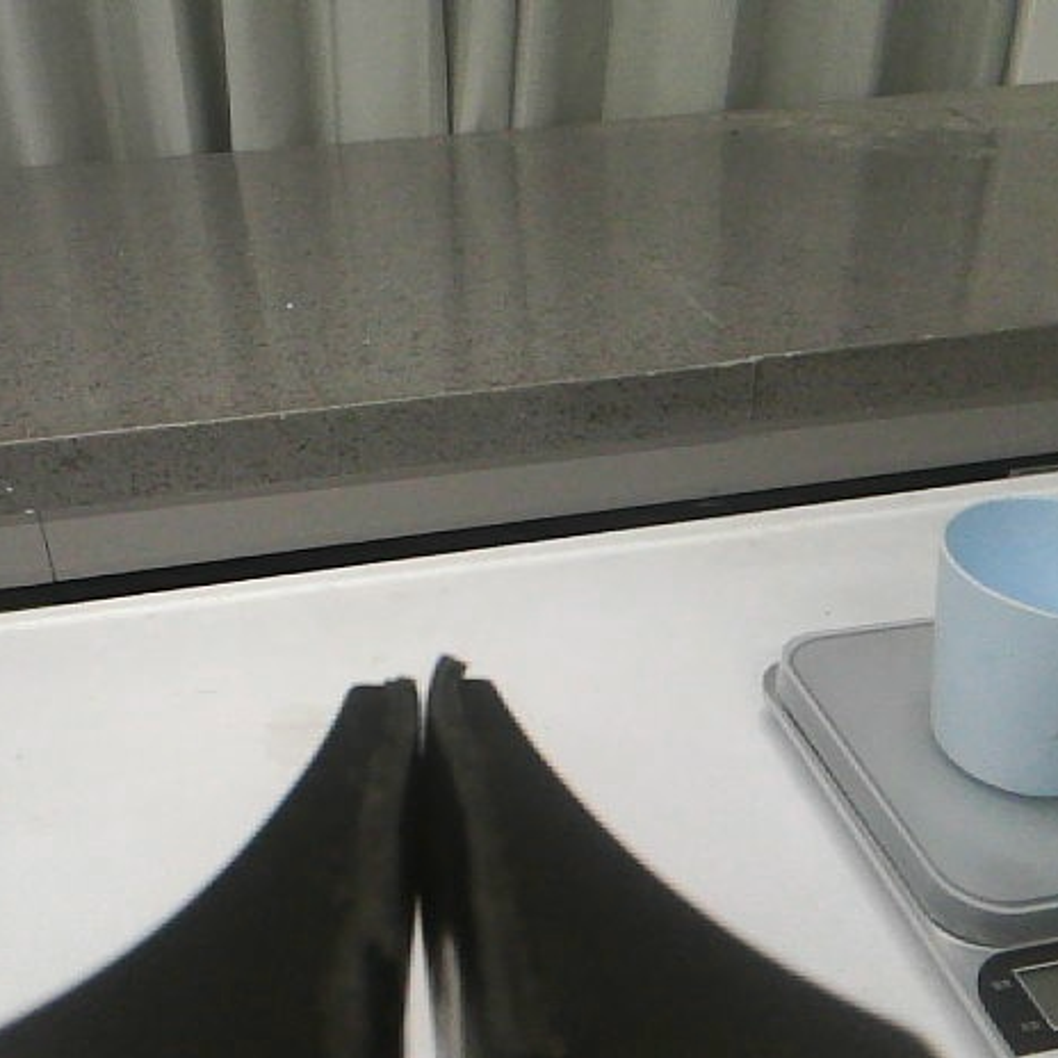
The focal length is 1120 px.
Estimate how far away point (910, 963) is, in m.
0.374
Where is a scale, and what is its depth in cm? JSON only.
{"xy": [1022, 890], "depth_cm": 35.8}
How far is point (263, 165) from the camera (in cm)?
103.0
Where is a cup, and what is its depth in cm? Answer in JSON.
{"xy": [1038, 701], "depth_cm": 36.0}
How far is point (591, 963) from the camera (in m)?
0.064
